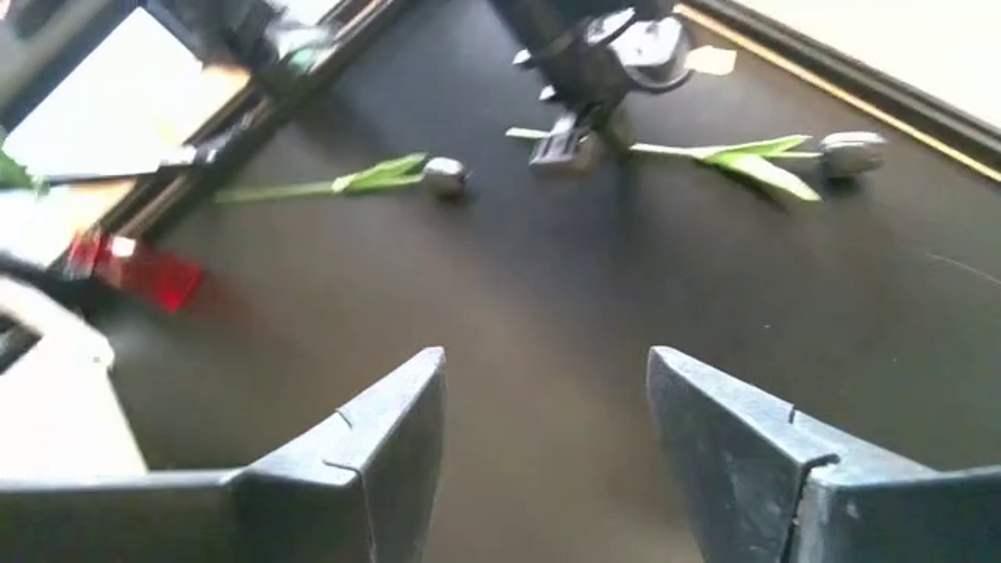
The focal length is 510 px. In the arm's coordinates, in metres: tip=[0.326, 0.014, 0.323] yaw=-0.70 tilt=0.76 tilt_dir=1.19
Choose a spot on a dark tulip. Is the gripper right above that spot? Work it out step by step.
Dark tulip: pixel (850, 149)
Spot straight below the gripper: (643, 443)
Error right in the picture: about 0.189 m
Error up in the picture: about 0.230 m
Picture right, in the arm's axes = (cos(yaw), sin(yaw)) = (cos(-0.70), sin(-0.70)) = (0.765, -0.644)
Picture up, in the arm's axes = (-sin(yaw), cos(yaw)) = (0.644, 0.765)
Move = error right * picture right + error up * picture up = 0.189 * (0.765, -0.644) + 0.230 * (0.644, 0.765) = (0.293, 0.054) m
New position = tip + move = (0.326, 0.014) + (0.293, 0.054) = (0.619, 0.068) m
Distance to move = sqrt(0.293^2 + 0.054^2) = 0.298 m
Lined up (within 0.02 m)? 0.298 >= 0.02, so no
